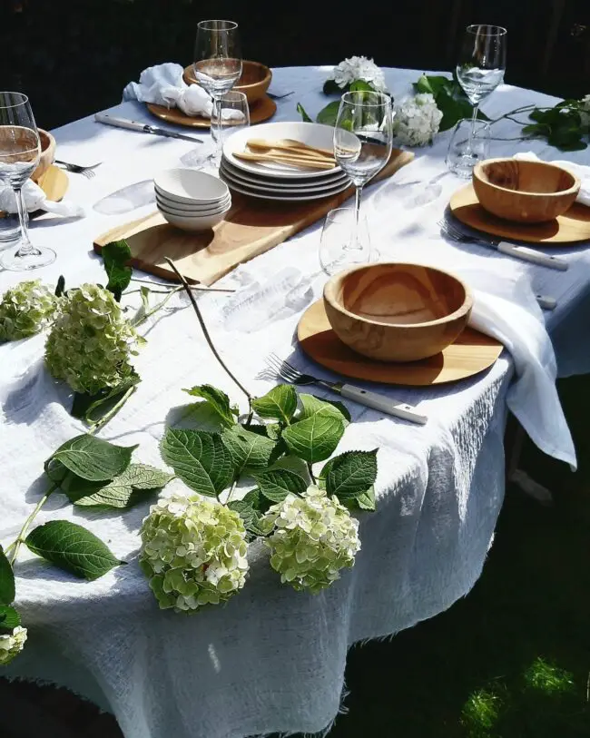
The range from the camera to the round wooden charger plate at (402, 374) is 1.66 m.
The range from the camera to the silver fork at (348, 391) is 1.62 m.
The white ceramic plate at (280, 196) has a depth from the camera of 2.07 m.
The stemmed wine glass at (361, 143) has a depth from the camera of 1.86 m.
Between the large wooden bowl at (397, 309) and pixel (287, 458), the one that comes first in depth is pixel (287, 458).
Taking pixel (357, 489) as the reference, pixel (558, 495) is farther away by 1.13 m.
Measured point to point, the round wooden charger plate at (402, 374) and the silver fork at (348, 391) are 0.08 m apart.
